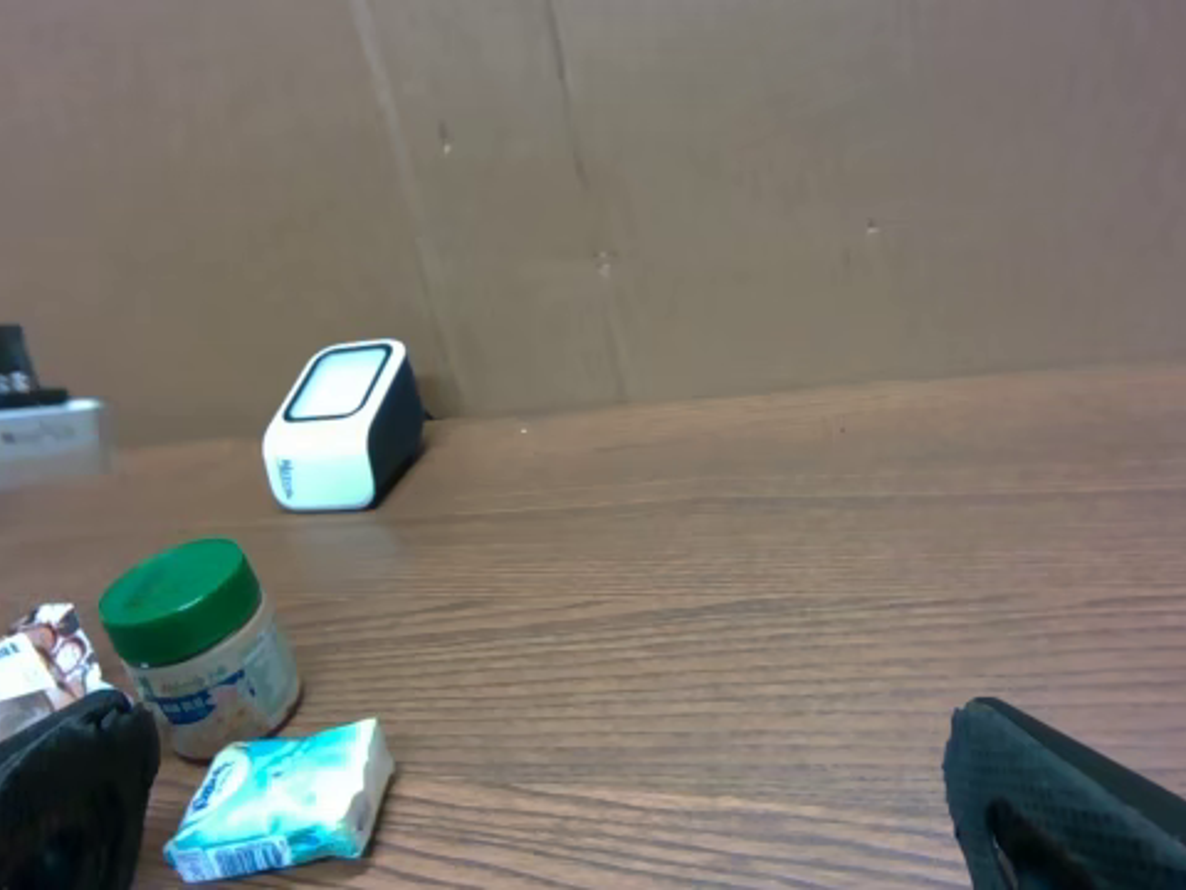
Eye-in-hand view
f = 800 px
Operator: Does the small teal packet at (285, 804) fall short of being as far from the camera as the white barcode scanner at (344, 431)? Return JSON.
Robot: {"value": "yes"}
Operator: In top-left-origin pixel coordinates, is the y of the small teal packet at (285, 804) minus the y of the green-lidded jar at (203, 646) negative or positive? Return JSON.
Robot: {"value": "positive"}
